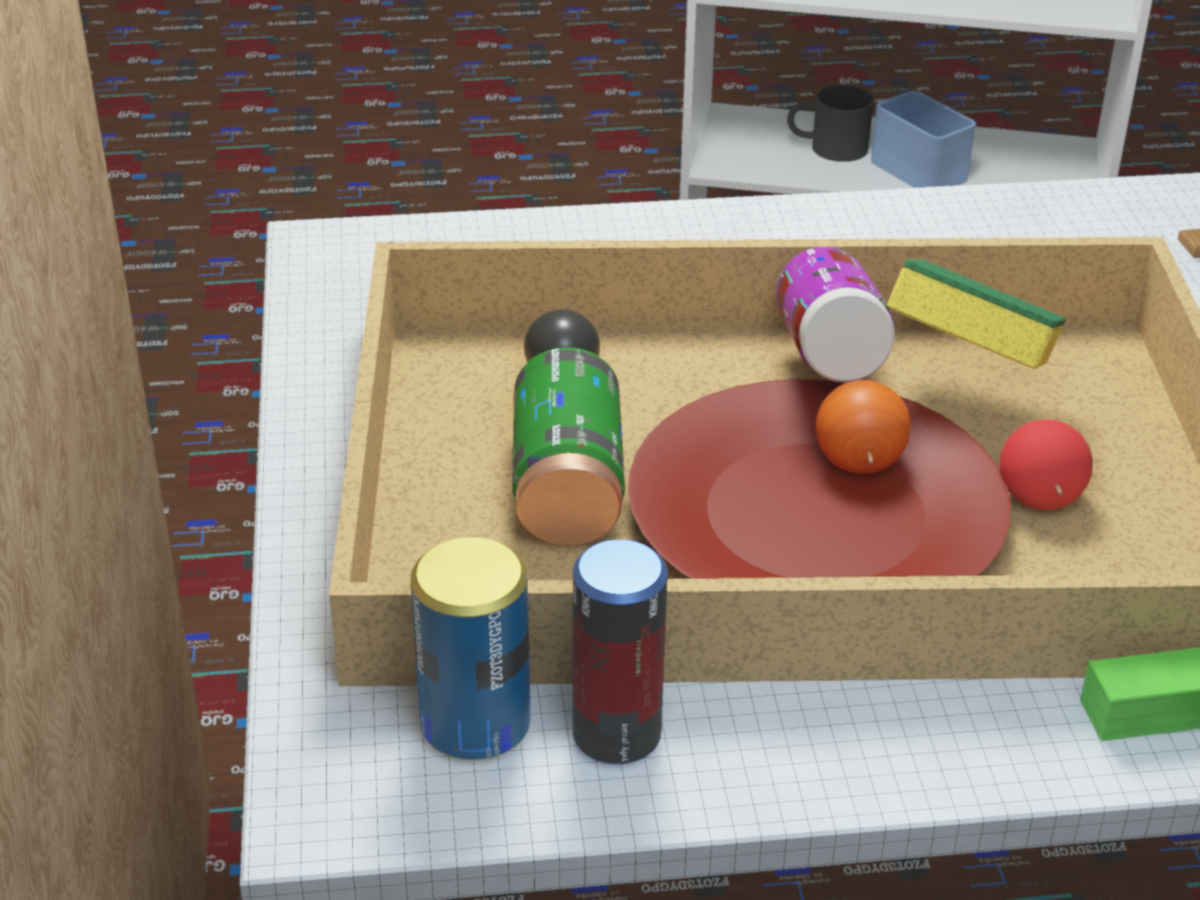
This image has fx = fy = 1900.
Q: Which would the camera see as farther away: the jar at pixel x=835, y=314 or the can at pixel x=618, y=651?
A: jar
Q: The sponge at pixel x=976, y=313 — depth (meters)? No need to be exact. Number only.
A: 1.3
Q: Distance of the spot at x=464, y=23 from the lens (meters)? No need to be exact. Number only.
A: 3.5
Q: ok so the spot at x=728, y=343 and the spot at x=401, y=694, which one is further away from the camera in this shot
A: spot at x=728, y=343
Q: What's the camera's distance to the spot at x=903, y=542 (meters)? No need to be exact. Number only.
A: 1.3
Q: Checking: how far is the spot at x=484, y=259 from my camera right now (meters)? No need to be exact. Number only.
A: 1.4
